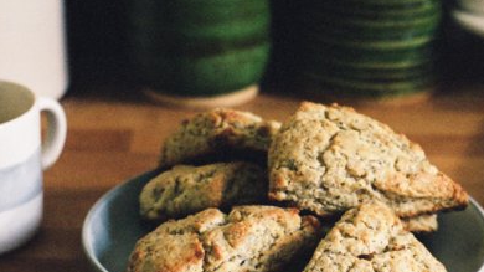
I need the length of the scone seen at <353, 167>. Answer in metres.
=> About 0.108 metres
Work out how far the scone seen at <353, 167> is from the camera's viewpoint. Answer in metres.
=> About 0.824 metres
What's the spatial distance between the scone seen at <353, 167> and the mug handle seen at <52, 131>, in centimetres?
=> About 22.8 centimetres
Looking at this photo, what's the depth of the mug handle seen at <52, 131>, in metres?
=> About 0.959 metres
